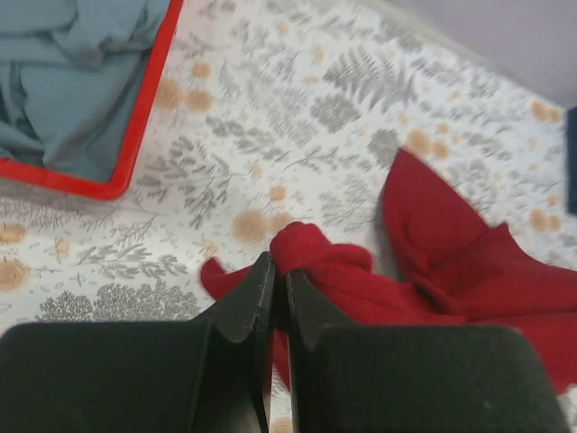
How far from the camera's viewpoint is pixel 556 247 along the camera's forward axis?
589 mm

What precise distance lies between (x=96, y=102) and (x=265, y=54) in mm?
222

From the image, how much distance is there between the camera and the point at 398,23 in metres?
0.54

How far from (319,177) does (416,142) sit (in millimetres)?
174

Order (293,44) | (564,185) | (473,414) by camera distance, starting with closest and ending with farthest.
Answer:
(473,414), (293,44), (564,185)

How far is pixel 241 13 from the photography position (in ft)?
1.47

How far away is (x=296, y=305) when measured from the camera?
87 mm

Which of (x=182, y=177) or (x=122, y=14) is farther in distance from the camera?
(x=182, y=177)

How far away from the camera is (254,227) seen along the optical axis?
1.360ft

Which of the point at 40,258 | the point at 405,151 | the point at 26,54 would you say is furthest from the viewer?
the point at 405,151

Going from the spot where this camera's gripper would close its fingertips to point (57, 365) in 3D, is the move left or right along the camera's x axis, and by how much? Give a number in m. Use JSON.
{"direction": "left", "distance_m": 0.019}

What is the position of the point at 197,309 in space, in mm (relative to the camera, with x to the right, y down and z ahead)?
(-90, 97, 380)

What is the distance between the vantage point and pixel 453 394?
30 millimetres

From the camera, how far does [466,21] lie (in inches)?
22.04

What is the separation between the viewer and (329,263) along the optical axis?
5.82 inches

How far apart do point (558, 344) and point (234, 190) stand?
0.35m

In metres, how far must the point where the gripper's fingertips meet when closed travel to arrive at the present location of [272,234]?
0.27

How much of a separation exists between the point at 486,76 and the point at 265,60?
0.39m

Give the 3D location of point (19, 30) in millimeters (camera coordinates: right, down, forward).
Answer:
(-222, -160, 296)

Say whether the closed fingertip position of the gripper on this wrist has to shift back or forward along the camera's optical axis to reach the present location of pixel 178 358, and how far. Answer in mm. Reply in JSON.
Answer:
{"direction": "back", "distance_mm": 112}

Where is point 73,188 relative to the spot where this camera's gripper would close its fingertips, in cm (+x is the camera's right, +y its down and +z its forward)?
(-16.8, -4.4, 13.7)

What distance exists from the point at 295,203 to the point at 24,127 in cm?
28.2

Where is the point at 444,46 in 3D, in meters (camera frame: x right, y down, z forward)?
(0.263, -0.280, 0.566)

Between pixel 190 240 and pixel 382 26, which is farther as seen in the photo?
pixel 382 26

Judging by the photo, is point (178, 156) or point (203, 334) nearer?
point (203, 334)

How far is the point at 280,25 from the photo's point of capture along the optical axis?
0.47 meters

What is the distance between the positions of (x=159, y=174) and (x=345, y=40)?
326mm
